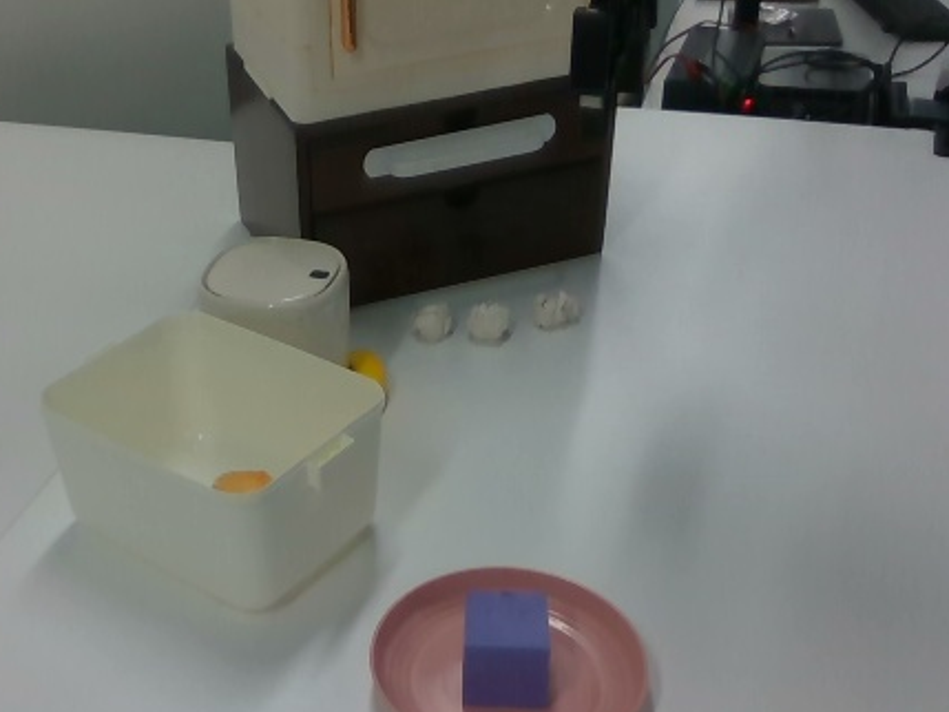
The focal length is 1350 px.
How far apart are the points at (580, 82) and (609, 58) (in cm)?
3.3
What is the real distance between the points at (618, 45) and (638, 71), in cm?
9.6
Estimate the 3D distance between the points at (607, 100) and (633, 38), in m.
0.096
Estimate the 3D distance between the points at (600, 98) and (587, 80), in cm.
2.5
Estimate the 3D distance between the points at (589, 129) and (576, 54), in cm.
6.8
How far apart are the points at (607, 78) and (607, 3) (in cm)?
5.4
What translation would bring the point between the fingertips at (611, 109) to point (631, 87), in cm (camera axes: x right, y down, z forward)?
2.3, -2.5, 2.7
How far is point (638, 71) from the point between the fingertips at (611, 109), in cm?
4.7
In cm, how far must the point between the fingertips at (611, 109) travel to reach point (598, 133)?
5.0
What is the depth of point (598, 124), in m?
1.049
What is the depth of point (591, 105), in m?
1.045
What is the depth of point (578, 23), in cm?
99.8
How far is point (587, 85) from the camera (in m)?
1.017
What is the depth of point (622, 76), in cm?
112.2
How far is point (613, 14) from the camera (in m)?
1.011
